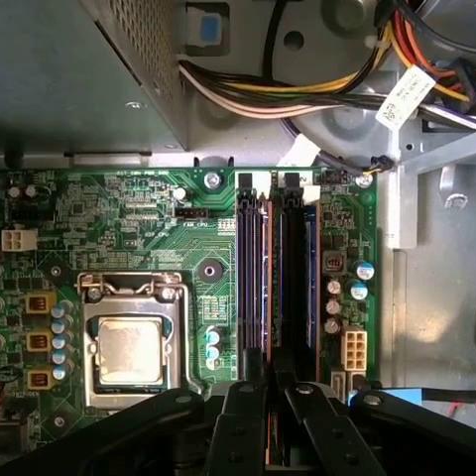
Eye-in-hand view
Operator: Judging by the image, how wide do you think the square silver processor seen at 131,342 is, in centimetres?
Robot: Approximately 3.0 cm.
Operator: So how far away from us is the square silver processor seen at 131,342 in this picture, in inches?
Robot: Approximately 7.3 in.
